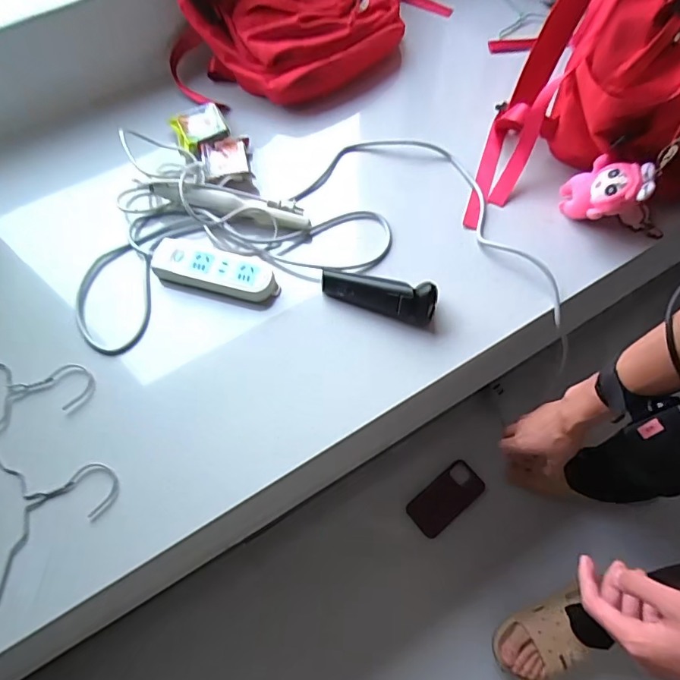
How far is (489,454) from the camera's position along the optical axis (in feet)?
3.22

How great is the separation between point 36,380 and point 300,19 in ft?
2.23

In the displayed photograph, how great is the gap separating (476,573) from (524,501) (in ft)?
0.58

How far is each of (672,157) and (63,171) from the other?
3.410ft

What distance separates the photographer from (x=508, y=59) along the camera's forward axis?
0.91 metres

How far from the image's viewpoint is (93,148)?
3.042ft

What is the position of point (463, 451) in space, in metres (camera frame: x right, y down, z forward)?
(0.260, 0.234, 0.986)

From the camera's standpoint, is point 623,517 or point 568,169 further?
point 623,517

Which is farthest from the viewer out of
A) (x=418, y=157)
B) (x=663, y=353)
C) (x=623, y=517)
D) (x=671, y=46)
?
(x=623, y=517)

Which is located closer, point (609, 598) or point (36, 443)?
point (609, 598)

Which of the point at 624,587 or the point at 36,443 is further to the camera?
the point at 36,443

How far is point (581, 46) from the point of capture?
60.4 cm

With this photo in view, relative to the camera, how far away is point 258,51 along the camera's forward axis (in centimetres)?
76.6

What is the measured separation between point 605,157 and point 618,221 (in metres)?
0.10

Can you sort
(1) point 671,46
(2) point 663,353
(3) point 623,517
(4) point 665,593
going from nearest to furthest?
(4) point 665,593
(2) point 663,353
(1) point 671,46
(3) point 623,517

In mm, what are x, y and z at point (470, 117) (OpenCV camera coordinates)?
(272, -465, 978)

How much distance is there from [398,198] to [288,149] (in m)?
0.26

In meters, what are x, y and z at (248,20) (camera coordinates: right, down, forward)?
(-0.149, -0.520, 0.761)

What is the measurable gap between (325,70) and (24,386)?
0.66 metres

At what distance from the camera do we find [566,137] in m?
0.70

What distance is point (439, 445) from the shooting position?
0.99m

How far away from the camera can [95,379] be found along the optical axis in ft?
1.99

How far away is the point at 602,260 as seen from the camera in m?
0.67
